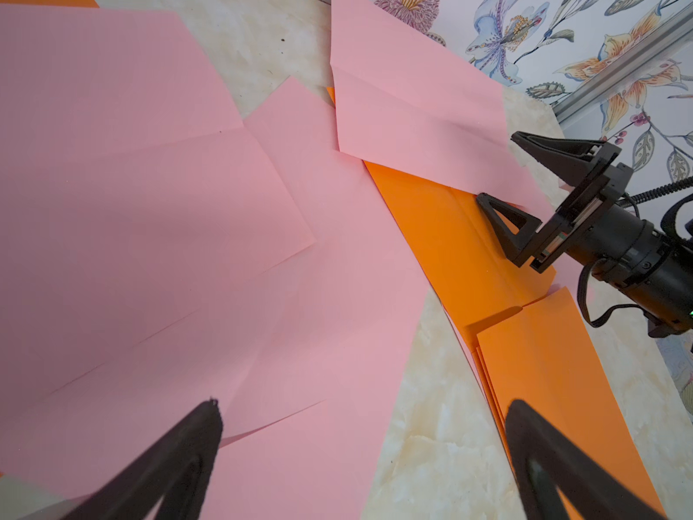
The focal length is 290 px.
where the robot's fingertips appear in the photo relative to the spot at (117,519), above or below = above
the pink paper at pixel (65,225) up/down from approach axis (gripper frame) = 30 millimeters up
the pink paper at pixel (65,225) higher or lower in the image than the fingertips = higher
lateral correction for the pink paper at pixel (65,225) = left
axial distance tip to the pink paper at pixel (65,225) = 82 millimeters
